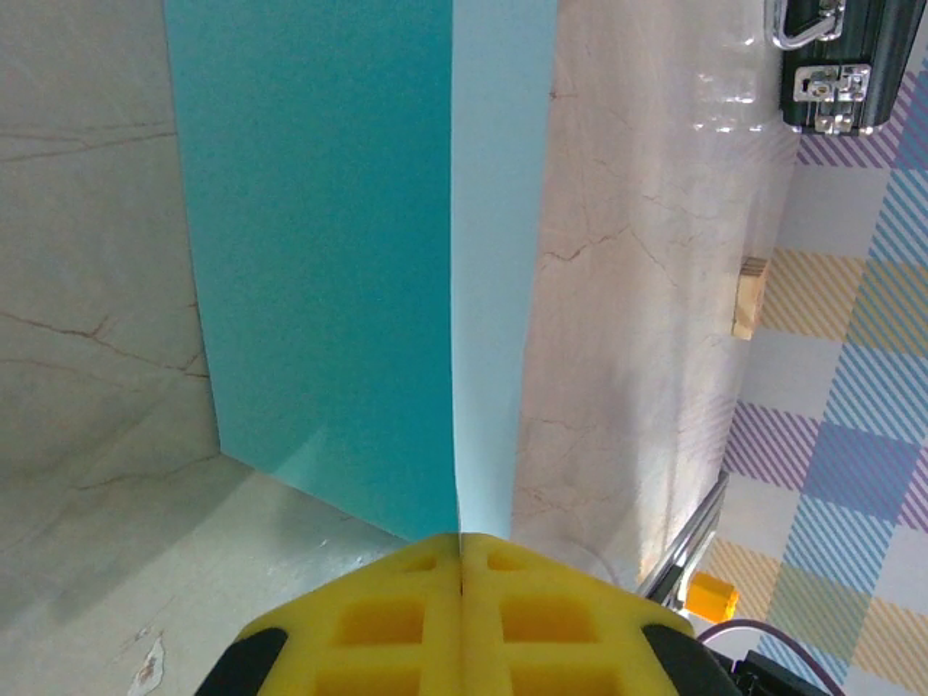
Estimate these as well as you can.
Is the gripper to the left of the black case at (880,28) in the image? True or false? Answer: true
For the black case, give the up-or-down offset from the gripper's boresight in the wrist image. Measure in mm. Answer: up: 96
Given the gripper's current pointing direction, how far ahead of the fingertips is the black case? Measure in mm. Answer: 309
